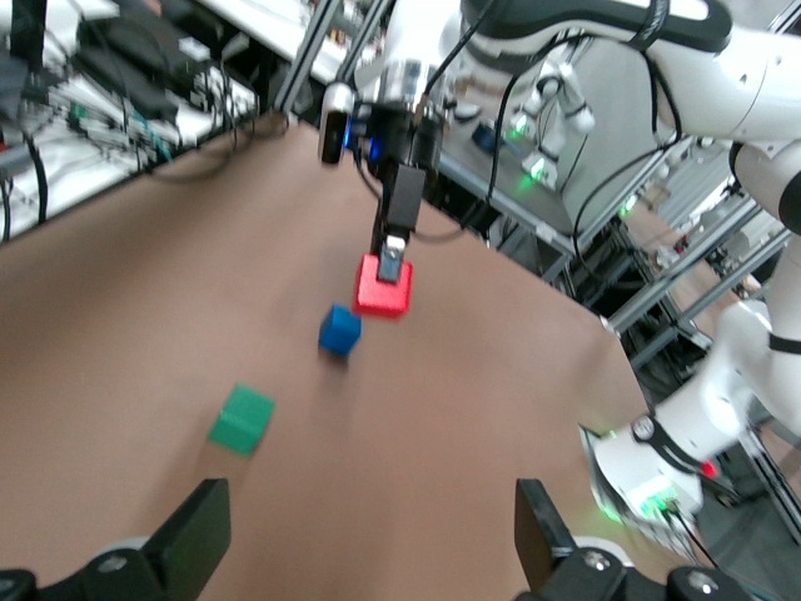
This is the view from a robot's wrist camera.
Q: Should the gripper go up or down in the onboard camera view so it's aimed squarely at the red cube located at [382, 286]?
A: Up.
